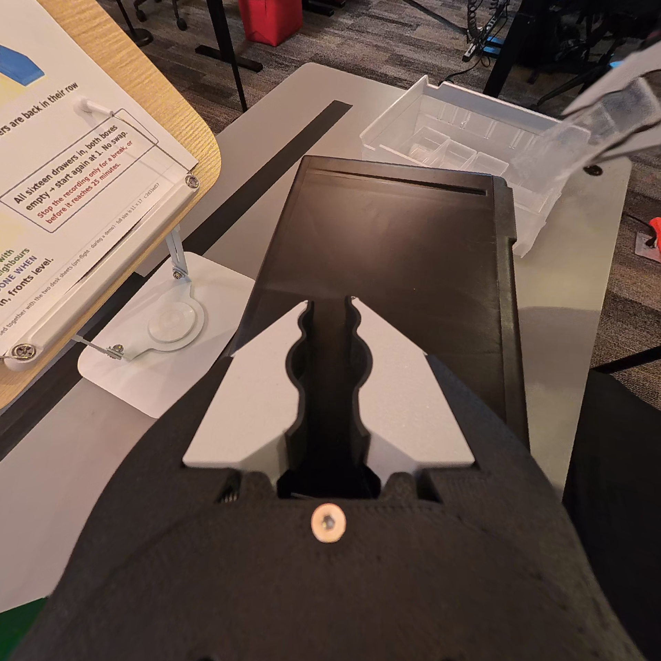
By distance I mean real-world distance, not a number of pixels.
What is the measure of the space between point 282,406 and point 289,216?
15.7cm

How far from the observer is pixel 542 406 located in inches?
13.74

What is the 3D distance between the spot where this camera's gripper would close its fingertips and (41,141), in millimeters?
261

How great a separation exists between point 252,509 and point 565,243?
23.48 inches

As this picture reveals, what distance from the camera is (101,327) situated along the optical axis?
0.394 meters

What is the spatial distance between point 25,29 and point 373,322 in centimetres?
34.4

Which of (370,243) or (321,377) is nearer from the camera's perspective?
(321,377)

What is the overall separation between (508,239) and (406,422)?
0.561 ft

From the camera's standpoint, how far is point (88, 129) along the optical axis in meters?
0.229

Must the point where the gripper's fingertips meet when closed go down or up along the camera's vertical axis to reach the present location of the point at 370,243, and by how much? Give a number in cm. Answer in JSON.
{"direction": "up", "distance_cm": 4.2}

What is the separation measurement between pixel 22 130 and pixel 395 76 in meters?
2.487

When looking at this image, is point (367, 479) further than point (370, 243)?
No

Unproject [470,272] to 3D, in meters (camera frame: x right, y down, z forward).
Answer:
(0.087, -0.036, 0.172)

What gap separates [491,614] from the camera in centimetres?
4.0

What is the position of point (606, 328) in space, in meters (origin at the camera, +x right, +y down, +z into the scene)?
(1.130, -0.009, 1.137)

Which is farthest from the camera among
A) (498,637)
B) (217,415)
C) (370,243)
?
(370,243)

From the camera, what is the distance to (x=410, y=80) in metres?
1.930

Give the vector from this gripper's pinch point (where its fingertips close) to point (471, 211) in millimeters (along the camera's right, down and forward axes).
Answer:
(99, -68, 42)

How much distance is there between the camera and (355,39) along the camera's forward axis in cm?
217.2

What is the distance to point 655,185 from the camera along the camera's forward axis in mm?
1497

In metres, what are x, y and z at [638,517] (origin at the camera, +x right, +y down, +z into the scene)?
(0.340, 0.206, 0.306)

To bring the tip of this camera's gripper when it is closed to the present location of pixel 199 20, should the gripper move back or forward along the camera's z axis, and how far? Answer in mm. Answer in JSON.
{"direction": "forward", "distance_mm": 2143}

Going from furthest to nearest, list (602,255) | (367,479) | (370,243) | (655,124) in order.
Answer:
1. (602,255)
2. (655,124)
3. (370,243)
4. (367,479)

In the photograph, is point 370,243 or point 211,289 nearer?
point 370,243

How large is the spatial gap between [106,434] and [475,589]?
423mm

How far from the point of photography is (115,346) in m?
0.354

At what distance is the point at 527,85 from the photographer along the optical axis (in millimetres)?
1904
